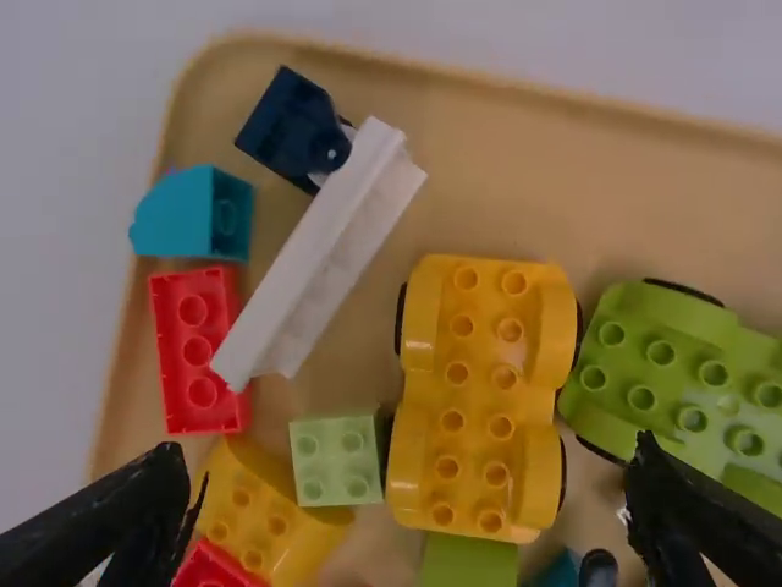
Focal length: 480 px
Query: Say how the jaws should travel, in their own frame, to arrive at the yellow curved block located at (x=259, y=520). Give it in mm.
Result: Go 53 mm left, 79 mm down and 52 mm forward.
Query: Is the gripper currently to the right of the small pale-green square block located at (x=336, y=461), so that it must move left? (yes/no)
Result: Yes.
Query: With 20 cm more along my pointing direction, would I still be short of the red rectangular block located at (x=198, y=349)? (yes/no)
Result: No.
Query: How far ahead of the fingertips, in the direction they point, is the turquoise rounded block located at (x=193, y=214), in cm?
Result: Something like 9.7 cm.
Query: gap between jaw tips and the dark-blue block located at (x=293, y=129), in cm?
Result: It's 12.0 cm.
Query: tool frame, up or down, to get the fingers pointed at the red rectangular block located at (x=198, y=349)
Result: It's down.
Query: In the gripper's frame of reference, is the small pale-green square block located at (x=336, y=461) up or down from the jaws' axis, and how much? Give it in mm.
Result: It's 56 mm down in the gripper's frame.
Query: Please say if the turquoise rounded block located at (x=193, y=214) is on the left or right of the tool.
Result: Left for the turquoise rounded block located at (x=193, y=214).
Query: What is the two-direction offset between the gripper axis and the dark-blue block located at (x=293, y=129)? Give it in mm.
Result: In the gripper frame, pointing the fingers straight at the dark-blue block located at (x=293, y=129) calls for a shift of 37 mm left and 53 mm up.
